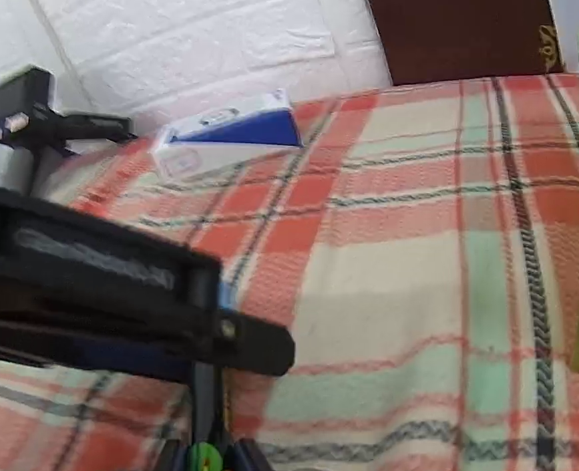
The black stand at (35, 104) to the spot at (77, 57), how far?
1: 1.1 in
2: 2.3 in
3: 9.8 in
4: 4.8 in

4: 4.8 in

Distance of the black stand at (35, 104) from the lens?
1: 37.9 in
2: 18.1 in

2: 18.1 in

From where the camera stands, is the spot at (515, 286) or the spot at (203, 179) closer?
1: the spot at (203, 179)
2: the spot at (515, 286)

2: the spot at (515, 286)

